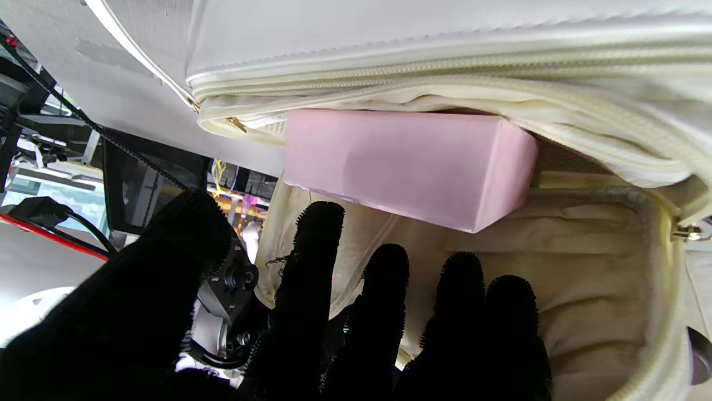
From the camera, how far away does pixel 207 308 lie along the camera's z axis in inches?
7.99

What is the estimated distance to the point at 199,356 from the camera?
0.691 ft

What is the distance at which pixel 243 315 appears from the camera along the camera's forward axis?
0.208 m

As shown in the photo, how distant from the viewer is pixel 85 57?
39.4 cm

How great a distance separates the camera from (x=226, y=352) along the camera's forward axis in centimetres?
20.7

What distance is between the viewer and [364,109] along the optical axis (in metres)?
0.139
